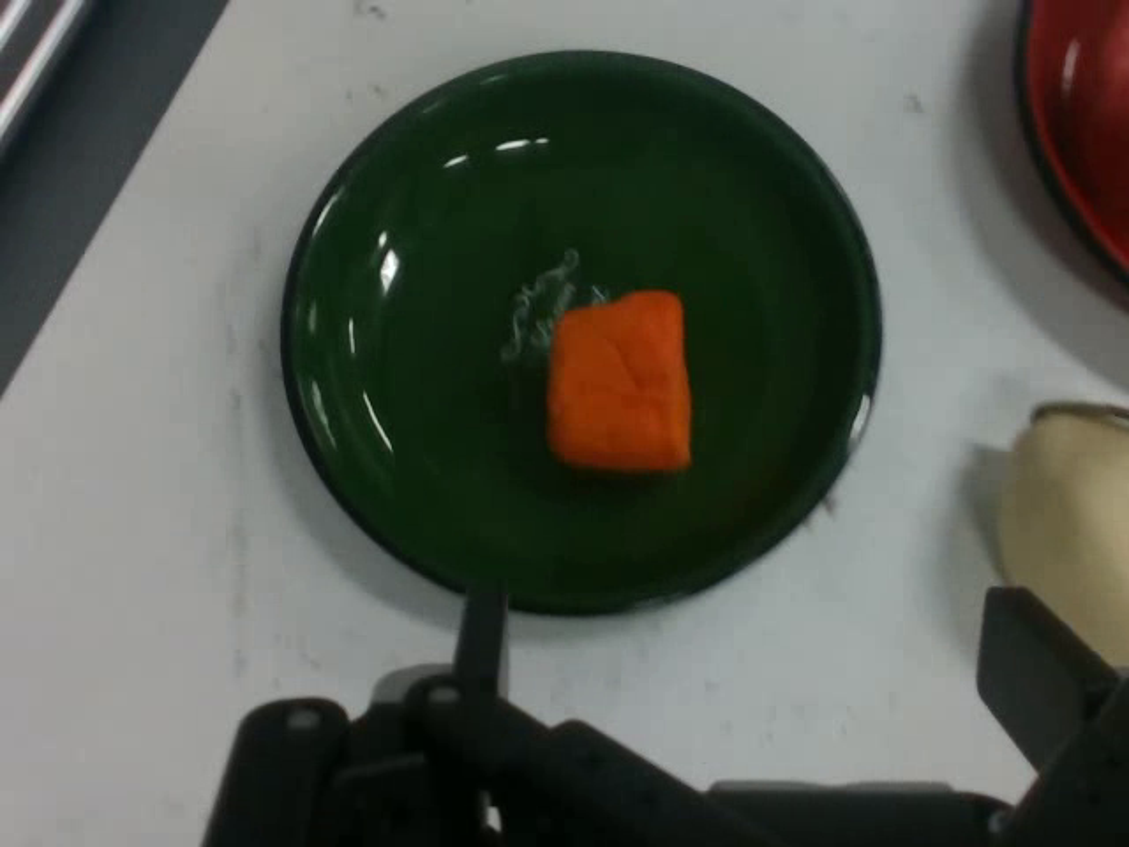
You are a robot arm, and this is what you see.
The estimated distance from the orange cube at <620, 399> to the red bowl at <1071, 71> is 9.2 in.
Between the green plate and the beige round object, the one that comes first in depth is the beige round object.
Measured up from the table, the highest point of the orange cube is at 2.2 in.
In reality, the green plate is 8.7 in wide.
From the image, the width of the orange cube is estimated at 1.8 in.
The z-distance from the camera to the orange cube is 14.3 in.
